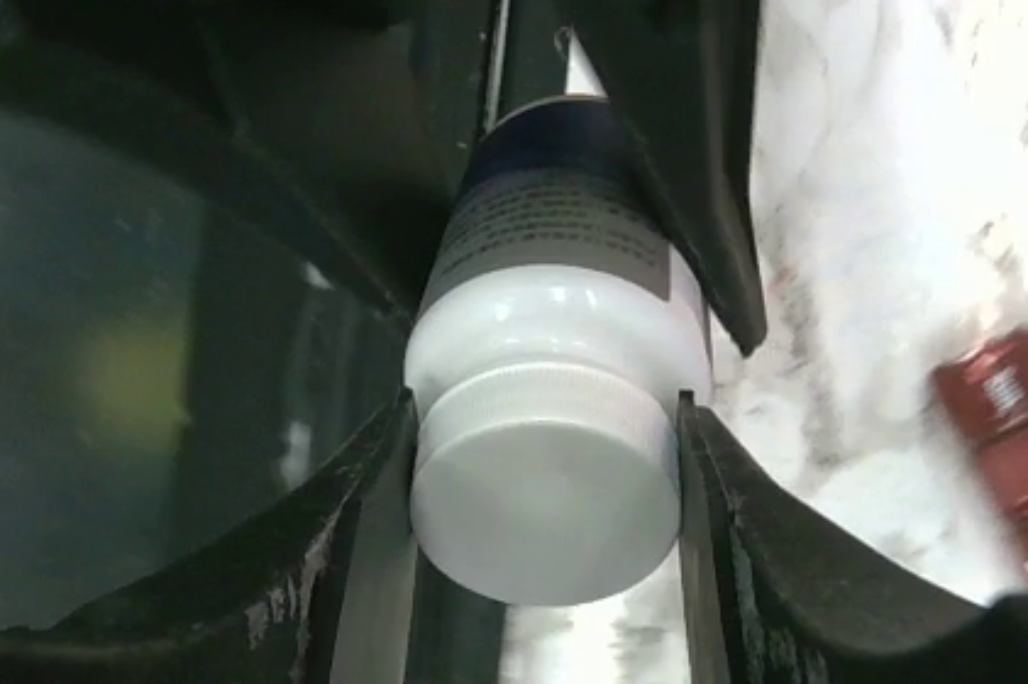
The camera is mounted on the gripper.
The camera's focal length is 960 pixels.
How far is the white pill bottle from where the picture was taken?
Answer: 13.7cm.
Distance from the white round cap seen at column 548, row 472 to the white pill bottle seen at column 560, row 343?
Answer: 1.9cm.
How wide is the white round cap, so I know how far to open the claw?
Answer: 3.6cm.
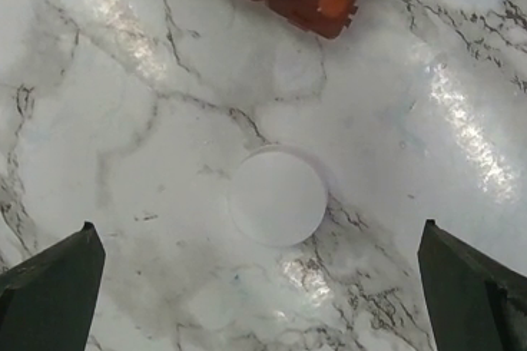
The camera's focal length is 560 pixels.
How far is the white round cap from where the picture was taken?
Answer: 21.8cm.
